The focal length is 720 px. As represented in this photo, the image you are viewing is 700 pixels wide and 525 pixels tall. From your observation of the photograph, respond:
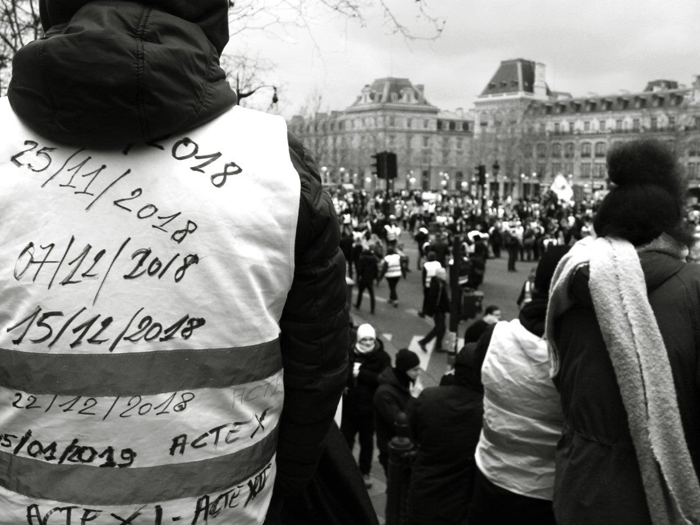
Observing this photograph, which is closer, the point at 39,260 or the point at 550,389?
the point at 39,260

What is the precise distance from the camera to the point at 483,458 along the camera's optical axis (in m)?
2.82

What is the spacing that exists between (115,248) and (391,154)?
45.0 feet

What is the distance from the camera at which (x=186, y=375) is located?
129cm

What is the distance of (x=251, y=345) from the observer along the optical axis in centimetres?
132

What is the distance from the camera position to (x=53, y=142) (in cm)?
131

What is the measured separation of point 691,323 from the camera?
1.97 m

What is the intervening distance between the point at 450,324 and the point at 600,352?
1060 cm

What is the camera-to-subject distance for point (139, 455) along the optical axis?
1.27 meters

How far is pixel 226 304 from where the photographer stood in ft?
4.23

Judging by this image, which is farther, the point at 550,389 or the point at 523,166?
the point at 523,166

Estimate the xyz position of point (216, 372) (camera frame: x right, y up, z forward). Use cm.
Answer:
(-24, -20, 130)

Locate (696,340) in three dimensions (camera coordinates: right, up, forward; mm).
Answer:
(944, -213, 1968)

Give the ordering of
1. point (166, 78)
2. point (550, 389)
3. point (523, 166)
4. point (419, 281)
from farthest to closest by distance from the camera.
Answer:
point (523, 166) > point (419, 281) > point (550, 389) > point (166, 78)

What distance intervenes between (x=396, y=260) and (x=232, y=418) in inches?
580

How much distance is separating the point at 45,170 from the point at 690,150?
6656cm

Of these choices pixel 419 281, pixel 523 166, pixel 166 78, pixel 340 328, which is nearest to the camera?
pixel 166 78

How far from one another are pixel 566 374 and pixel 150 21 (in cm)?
160

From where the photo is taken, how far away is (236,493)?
1.34 metres

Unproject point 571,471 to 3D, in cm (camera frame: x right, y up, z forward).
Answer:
(65, -62, 214)

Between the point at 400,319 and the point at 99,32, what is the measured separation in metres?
13.6

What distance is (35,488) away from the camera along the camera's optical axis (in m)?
1.27
